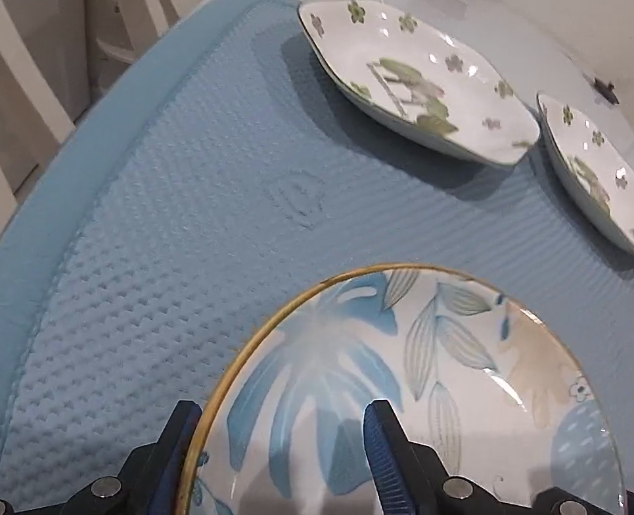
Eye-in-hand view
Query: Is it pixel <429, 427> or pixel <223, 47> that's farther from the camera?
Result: pixel <223, 47>
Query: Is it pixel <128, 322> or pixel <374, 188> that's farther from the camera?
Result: pixel <374, 188>
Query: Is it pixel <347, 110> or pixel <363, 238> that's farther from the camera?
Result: pixel <347, 110>
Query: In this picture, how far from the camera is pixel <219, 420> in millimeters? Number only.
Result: 103
